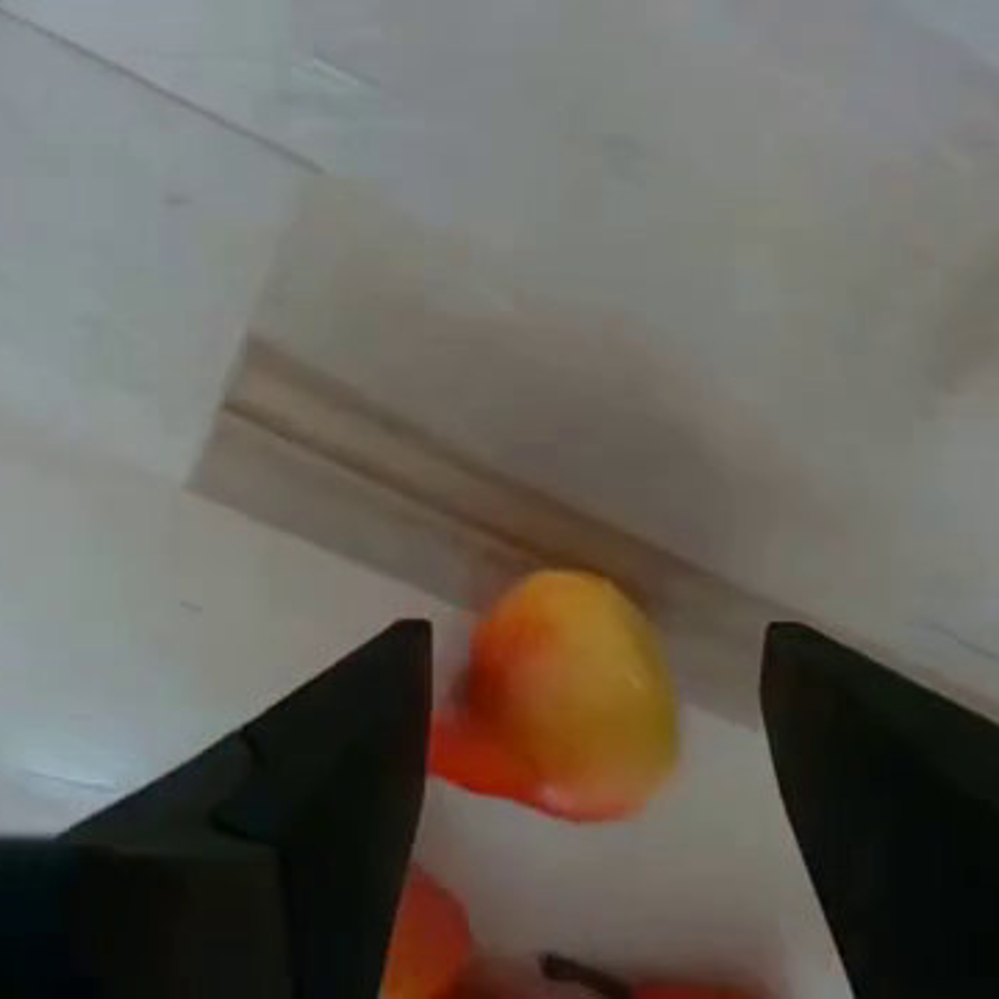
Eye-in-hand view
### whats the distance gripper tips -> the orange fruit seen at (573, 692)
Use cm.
0.6

